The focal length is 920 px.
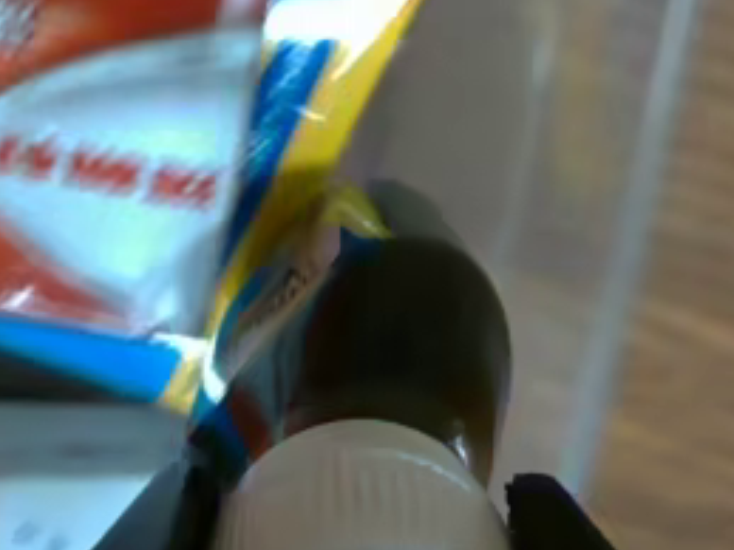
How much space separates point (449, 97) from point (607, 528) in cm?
14.2

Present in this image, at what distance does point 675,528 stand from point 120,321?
0.633 ft

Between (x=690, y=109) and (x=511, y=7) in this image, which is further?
(x=690, y=109)

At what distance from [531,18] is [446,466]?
6.56 inches

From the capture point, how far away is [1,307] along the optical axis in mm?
174

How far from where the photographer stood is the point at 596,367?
26.4 cm

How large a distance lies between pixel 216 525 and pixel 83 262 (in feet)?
0.31

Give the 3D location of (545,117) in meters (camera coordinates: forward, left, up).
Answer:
(0.235, -0.046, 0.041)

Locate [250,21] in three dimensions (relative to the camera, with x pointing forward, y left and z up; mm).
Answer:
(164, 21, 46)

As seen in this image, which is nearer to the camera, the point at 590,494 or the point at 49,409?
the point at 49,409

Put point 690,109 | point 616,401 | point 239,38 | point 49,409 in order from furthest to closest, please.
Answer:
point 616,401 → point 690,109 → point 49,409 → point 239,38

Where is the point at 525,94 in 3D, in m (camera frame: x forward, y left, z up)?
(0.232, -0.040, 0.046)

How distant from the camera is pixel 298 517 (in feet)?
0.25

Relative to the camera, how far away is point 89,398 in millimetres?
205

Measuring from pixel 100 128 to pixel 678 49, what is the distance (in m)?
0.15

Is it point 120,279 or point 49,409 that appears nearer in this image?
point 120,279

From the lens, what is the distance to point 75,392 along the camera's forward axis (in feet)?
0.67

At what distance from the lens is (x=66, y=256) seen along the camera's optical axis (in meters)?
0.17

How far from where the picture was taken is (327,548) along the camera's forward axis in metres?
0.07

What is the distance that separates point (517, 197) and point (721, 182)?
61 millimetres

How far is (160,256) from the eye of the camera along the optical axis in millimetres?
175

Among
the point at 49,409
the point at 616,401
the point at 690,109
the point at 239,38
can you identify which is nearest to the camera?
the point at 239,38

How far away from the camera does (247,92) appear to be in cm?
16.9
